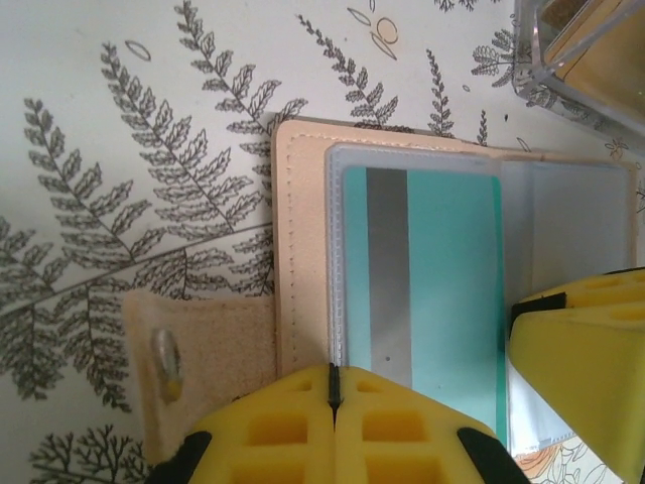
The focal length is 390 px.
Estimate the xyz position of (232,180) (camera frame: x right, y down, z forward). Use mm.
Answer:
(-21, -14, 90)

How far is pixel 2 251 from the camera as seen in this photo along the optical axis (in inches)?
2.73

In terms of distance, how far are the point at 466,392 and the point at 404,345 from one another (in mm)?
28

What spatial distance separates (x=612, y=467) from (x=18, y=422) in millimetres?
121

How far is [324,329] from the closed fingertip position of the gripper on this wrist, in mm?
14

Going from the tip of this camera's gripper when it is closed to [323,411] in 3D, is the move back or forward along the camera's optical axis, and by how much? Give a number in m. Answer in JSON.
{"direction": "back", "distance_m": 0.024}

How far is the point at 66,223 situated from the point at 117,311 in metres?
0.019

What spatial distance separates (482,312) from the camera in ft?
0.388

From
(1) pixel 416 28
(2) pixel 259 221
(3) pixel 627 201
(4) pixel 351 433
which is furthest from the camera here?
(3) pixel 627 201

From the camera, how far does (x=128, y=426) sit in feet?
0.256

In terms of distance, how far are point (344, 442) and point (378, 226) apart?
55mm

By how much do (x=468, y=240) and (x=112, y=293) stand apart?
94 mm

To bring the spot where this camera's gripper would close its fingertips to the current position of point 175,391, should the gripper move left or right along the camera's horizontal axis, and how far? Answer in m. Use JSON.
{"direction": "left", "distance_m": 0.033}

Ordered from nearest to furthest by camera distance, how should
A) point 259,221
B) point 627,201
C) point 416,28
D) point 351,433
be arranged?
point 351,433 → point 259,221 → point 416,28 → point 627,201

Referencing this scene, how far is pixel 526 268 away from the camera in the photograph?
130 mm

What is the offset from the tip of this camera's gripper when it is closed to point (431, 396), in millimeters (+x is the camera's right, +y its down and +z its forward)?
(28, 8, 15)

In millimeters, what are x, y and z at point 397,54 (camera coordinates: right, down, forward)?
(21, -55, 114)

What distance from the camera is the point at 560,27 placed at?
5.09 inches

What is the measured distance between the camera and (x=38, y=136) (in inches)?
2.84

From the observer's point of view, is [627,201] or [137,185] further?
[627,201]

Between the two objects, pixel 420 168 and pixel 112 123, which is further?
pixel 420 168

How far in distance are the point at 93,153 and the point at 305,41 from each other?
0.057 metres

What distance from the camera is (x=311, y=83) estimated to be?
3.94 inches

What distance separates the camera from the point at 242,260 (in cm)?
9.0

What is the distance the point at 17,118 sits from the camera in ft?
0.232

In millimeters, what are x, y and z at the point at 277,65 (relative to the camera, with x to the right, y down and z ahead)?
(-12, -43, 95)

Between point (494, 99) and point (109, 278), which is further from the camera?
point (494, 99)
